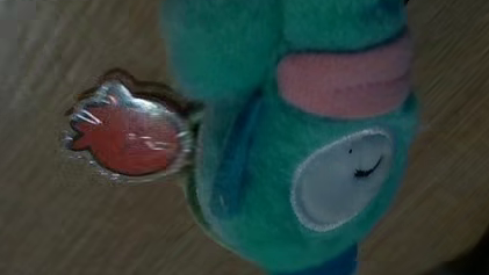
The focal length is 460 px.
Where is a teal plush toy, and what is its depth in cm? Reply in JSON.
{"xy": [294, 65], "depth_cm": 8.2}
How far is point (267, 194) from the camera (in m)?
0.094
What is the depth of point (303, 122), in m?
0.085
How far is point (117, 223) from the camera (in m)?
0.151
